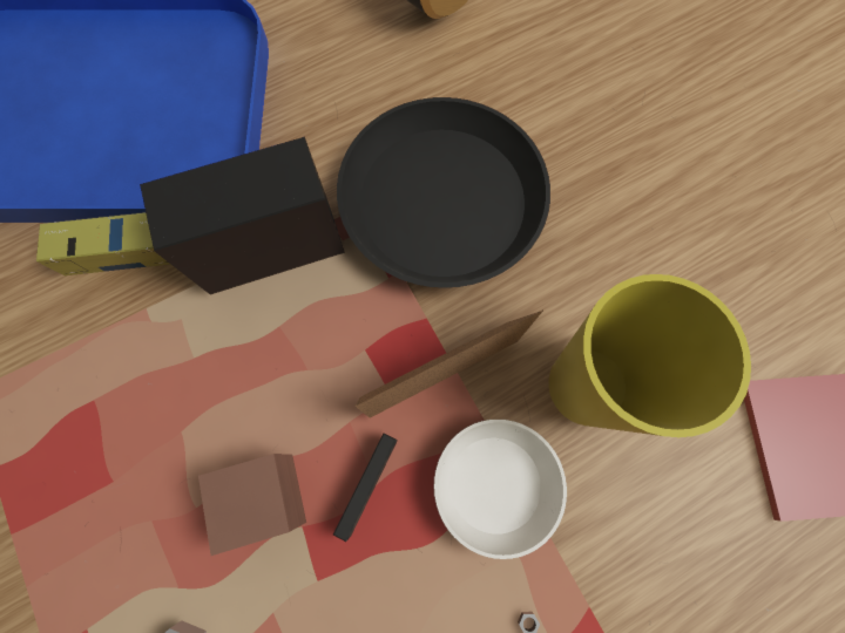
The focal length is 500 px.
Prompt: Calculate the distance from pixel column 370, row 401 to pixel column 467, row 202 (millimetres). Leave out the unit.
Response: 159

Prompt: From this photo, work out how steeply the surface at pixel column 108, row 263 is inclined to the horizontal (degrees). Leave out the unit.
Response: 90

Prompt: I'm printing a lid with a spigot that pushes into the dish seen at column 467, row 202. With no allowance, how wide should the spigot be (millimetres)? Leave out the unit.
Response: 130

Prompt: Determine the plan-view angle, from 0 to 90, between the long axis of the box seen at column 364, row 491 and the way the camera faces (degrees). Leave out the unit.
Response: 25

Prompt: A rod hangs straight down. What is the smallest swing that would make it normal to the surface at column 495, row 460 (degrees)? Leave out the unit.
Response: 0

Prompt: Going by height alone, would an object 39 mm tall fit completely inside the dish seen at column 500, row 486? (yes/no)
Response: No

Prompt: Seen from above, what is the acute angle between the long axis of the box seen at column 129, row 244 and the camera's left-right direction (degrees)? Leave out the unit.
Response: 7

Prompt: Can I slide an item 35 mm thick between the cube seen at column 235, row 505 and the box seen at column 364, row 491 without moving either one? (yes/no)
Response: No

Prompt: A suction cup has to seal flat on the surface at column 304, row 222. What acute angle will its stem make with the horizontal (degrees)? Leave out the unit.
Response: 0

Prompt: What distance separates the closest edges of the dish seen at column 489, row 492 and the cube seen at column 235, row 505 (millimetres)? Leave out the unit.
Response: 74

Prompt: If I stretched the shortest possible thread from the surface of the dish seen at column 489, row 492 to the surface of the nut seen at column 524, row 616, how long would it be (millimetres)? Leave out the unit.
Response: 34

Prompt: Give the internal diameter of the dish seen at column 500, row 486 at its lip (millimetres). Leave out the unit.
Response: 67

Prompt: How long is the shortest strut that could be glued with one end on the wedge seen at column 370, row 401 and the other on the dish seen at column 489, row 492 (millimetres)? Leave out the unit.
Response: 32

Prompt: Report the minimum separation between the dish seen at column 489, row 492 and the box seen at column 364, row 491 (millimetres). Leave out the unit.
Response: 26

